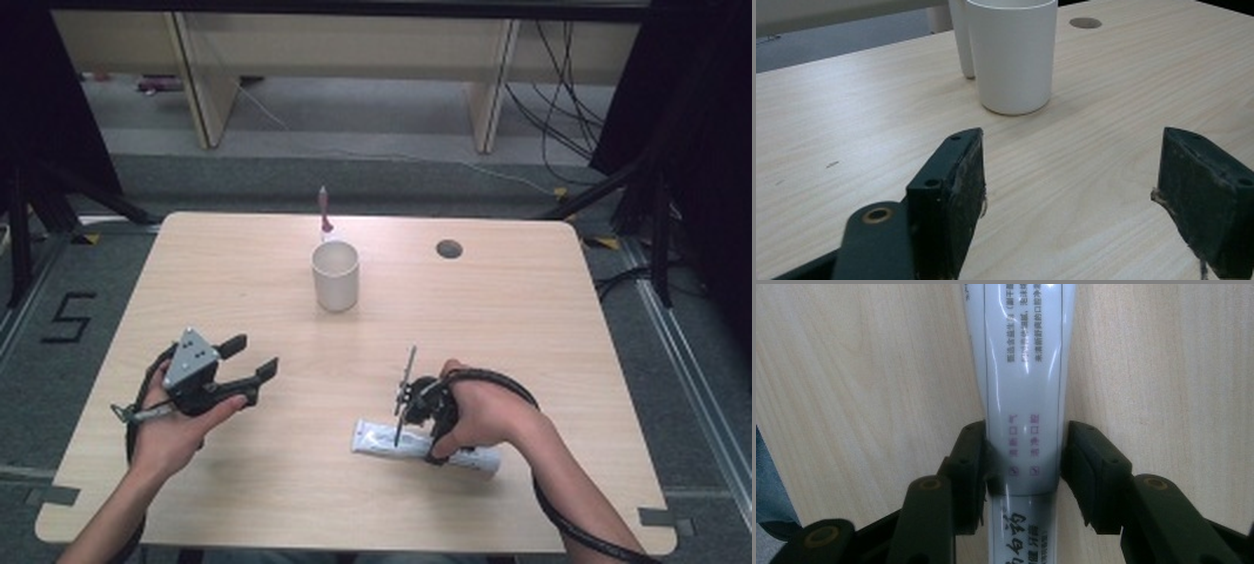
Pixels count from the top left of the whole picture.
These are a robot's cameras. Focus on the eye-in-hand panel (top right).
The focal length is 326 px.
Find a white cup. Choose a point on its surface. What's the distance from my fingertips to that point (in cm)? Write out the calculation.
Where the fingertips would meet: at (1073, 149), depth ≈ 11.4 cm
White cup: at (1012, 43), depth ≈ 24.5 cm
Ahead = object depth - fingertip depth = 24.5 - 11.4 = 13.1 cm
Right of the fingertips ≈ -3.5 cm
Down from the fingertips ≈ -7.0 cm
Straight-line distance = √(ahead² + right² + down²) = √(13.1² + (-3.5)² + (-7.0)²) = 15.3 cm
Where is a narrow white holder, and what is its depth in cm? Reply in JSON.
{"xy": [958, 21], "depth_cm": 30.3}
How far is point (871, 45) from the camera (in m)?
1.974
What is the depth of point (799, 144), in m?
0.255
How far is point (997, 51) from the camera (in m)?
0.251
